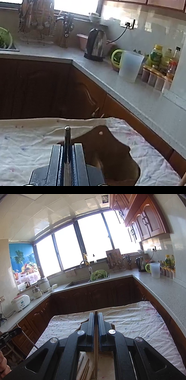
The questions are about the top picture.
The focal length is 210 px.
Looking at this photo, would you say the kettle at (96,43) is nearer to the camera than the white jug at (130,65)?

No

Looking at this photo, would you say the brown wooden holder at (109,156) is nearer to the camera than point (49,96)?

Yes

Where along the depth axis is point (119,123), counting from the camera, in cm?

Roughly 77 cm

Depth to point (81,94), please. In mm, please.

Roughly 1262 mm

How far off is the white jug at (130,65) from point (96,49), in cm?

Roughly 40 cm

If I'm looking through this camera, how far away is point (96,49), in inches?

Roughly 59 in

